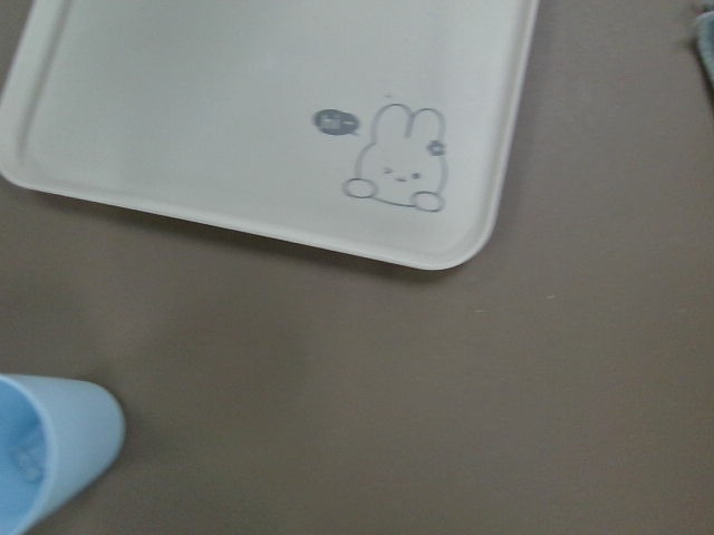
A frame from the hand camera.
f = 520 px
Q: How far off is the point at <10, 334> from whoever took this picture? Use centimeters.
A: 30.5 centimeters
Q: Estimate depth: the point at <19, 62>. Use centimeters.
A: 32.3 centimeters
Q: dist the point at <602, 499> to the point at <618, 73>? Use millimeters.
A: 252 millimeters
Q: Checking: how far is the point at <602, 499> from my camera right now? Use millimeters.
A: 283 millimeters
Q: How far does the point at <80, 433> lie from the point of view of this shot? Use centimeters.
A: 24.2 centimeters
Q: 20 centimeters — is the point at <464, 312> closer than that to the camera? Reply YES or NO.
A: NO
